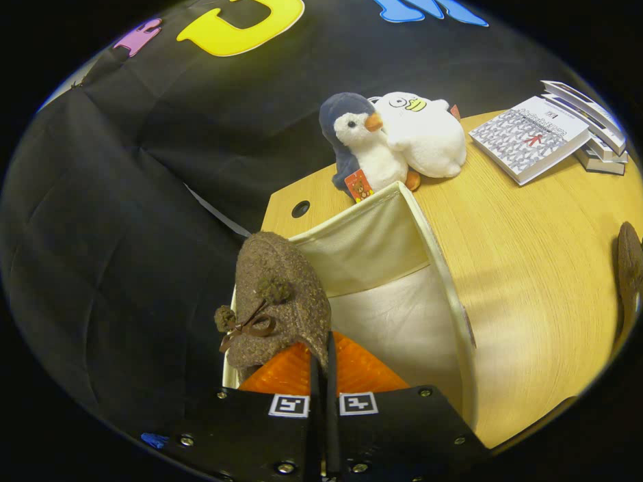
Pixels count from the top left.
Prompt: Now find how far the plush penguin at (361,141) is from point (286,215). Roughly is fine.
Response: Close to 34 cm.

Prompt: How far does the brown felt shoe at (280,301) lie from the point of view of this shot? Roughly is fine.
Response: Around 14 cm.

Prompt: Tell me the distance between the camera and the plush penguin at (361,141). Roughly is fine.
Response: 29 cm, roughly.

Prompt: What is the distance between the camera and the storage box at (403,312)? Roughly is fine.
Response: I'd say 27 cm.

